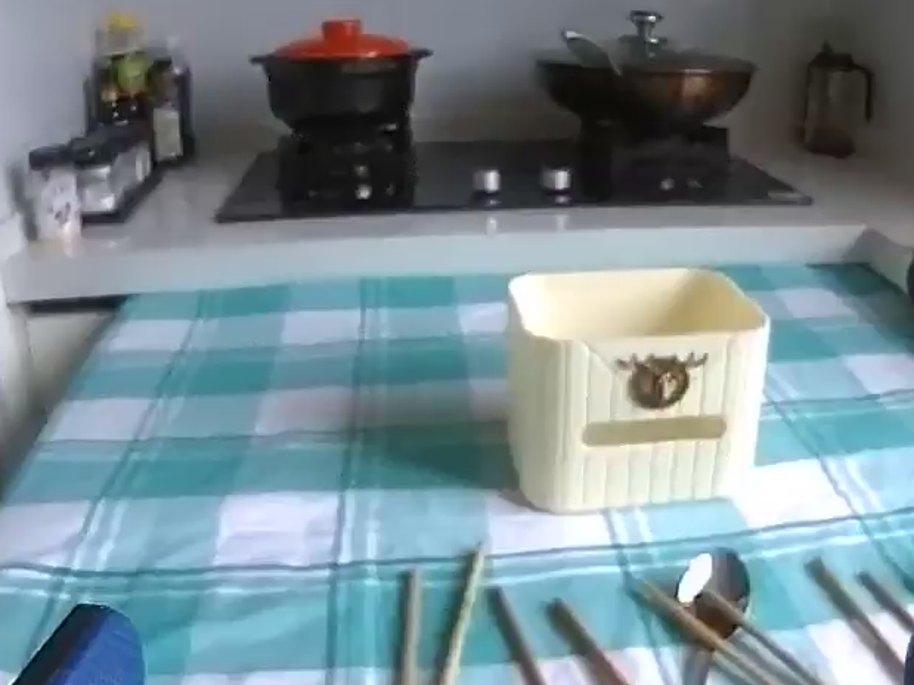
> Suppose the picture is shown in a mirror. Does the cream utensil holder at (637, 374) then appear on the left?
Yes
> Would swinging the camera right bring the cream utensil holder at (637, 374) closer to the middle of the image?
Yes
